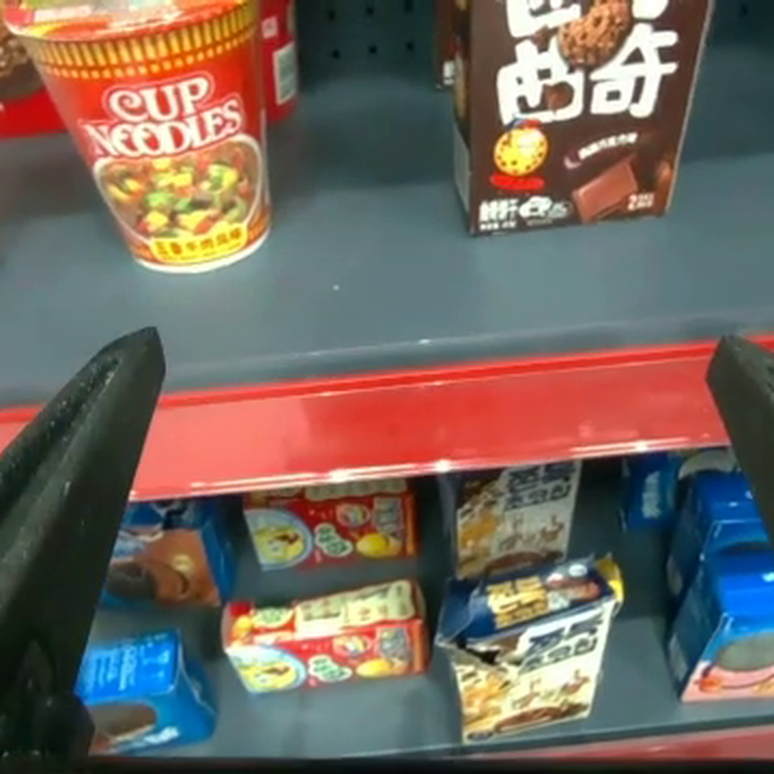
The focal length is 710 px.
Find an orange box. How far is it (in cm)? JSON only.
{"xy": [349, 635], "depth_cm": 55.9}
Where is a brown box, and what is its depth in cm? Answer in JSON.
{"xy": [575, 84], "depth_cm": 27.5}
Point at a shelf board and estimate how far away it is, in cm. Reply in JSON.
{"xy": [403, 347], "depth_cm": 26.5}
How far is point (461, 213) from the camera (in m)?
0.33
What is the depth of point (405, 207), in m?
0.34
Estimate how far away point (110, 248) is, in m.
0.33
